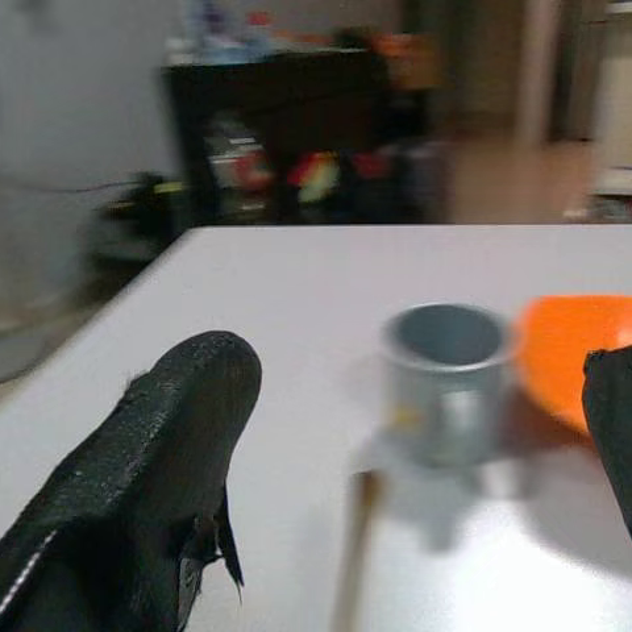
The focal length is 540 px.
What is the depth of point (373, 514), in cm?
37.8
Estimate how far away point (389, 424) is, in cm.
45.2
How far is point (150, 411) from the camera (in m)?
0.070
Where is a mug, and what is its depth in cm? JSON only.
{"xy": [449, 377], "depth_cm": 37.0}
